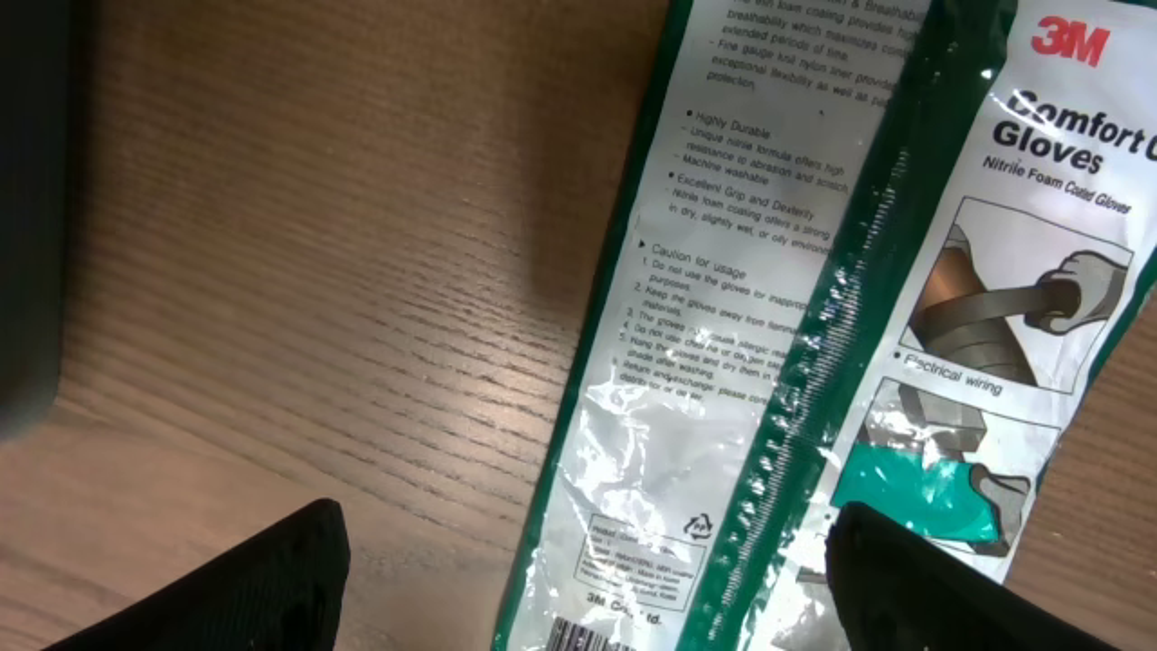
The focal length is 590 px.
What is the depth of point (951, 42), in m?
0.128
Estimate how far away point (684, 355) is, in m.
0.155
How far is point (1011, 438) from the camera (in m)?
0.148
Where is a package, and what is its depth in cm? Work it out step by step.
Pixel: (877, 272)
Opposite edges: (601, 266), (1080, 400)
Size in pixels = √((1080 − 601)² + (400 − 266)²) = 497 px
Actual size ≈ 12.7 cm
Depth = focal length × actual size / size in pixels = 590 × 12.7 / 497 = 15.1 cm
